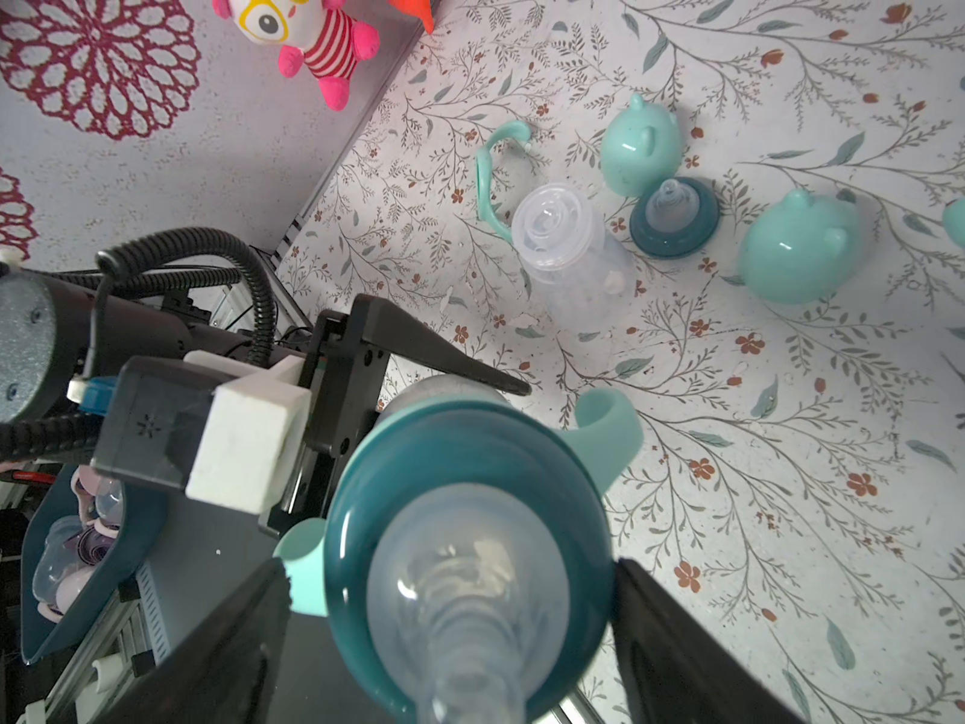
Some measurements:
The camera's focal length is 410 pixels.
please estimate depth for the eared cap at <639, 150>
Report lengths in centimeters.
Roughly 34.0 cm
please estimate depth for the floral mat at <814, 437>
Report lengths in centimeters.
Roughly 27.8 cm
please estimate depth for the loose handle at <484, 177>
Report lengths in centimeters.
Roughly 39.9 cm
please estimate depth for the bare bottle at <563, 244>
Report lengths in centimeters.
Roughly 25.4 cm
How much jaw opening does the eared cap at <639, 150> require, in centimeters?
Roughly 6.9 cm
